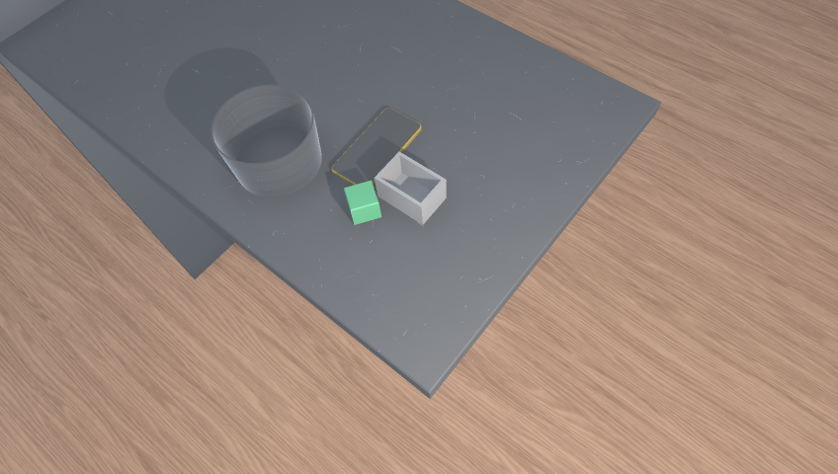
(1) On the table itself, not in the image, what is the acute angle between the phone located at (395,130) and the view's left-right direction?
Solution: About 55 deg.
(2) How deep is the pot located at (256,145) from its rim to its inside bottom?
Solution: About 3.2 in.
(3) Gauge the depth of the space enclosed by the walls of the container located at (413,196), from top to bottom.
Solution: About 1.6 in.
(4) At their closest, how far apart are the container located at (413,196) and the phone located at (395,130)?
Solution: About 0.6 in.
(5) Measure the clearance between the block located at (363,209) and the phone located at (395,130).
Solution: About 0.4 in.
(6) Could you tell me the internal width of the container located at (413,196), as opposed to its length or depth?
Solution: About 1.7 in.
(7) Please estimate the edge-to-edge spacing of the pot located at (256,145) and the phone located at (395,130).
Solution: About 0.7 in.
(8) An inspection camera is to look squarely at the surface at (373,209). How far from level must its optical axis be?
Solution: About 1 deg.
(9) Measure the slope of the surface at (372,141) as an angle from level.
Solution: About 0 deg.
